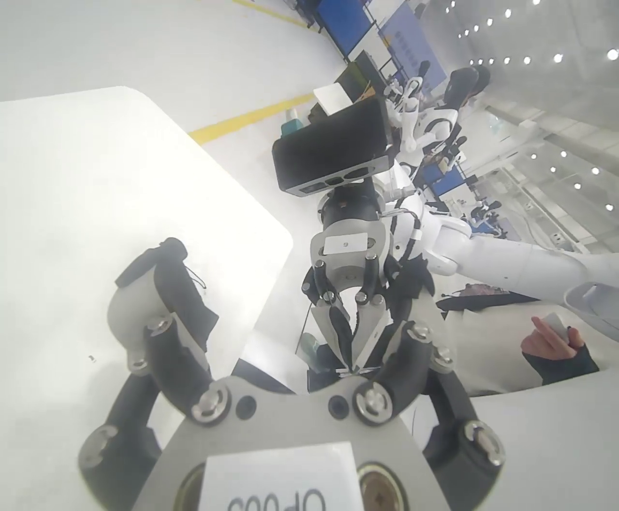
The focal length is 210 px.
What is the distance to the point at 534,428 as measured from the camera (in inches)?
9.98

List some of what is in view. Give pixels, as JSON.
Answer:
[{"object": "zip tie", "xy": [305, 325]}]

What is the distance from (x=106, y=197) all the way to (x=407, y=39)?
268.40 inches

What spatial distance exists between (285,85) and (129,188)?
10.322ft

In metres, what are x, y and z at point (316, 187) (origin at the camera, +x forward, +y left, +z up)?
(0.139, -0.012, 0.043)

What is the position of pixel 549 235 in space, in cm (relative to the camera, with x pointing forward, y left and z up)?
(425.2, -495.9, 36.6)

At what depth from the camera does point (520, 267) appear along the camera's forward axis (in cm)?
37.9

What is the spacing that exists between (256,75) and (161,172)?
265.1 centimetres

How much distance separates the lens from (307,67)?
11.851 ft

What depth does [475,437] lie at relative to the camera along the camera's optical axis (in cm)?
6.1

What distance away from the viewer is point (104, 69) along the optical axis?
1247 mm

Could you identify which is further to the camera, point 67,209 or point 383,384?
point 67,209

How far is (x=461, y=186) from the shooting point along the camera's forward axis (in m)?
5.015

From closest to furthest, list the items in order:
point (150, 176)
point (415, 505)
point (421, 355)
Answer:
1. point (415, 505)
2. point (421, 355)
3. point (150, 176)

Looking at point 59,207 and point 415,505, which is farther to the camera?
point 59,207

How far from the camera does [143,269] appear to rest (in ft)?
0.282

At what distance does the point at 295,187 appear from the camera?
5.10 inches

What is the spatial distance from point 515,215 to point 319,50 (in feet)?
17.960
